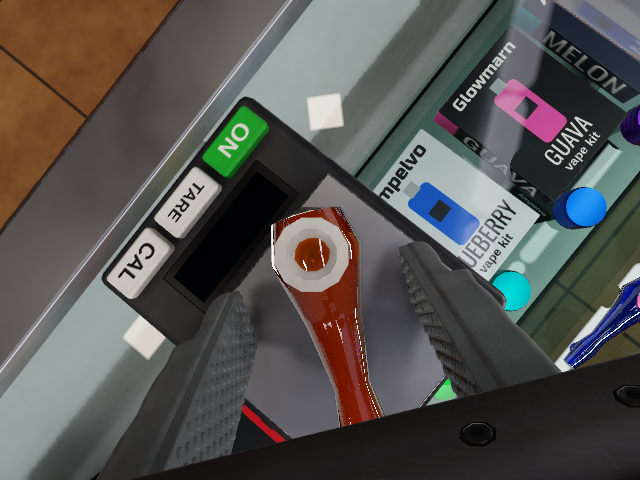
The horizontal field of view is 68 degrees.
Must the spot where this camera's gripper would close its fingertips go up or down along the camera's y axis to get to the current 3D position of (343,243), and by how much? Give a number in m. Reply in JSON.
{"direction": "up", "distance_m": 0.021}

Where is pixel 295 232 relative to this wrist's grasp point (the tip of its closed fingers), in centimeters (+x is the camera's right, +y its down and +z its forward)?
(-1.1, -2.4, -2.1)

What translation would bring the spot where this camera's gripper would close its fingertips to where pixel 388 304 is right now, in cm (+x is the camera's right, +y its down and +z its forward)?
(2.6, 0.5, 1.2)

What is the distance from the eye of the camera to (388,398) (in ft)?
0.638

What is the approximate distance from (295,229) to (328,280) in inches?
0.82

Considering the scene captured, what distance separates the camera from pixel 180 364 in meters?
0.134

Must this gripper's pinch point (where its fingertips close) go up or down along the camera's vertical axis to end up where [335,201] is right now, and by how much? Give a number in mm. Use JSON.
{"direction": "up", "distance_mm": 38}

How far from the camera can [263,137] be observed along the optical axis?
21.2 cm

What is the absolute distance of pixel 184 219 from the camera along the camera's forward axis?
0.207 m

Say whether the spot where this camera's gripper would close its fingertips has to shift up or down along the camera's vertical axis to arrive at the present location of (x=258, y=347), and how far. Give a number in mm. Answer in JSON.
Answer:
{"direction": "down", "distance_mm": 23}

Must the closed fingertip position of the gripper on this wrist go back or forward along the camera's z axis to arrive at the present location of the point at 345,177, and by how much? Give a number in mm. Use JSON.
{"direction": "forward", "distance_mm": 24}

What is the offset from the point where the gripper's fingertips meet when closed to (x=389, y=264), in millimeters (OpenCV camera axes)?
(26, -12, 12)

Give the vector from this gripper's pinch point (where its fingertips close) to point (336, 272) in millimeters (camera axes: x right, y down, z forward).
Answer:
(3, -11, -23)

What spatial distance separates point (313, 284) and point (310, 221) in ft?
0.070

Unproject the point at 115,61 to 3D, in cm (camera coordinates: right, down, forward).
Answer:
(-53.7, -46.9, 125.4)

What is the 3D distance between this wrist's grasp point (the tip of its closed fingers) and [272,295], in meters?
0.027

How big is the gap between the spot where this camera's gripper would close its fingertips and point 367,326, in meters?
0.025

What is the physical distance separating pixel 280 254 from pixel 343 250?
2.2 centimetres

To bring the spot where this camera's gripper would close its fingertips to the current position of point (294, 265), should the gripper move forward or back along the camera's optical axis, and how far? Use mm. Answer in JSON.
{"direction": "back", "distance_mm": 20}

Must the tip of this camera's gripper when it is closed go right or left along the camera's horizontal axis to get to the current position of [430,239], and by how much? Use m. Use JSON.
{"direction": "right", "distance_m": 0.045}
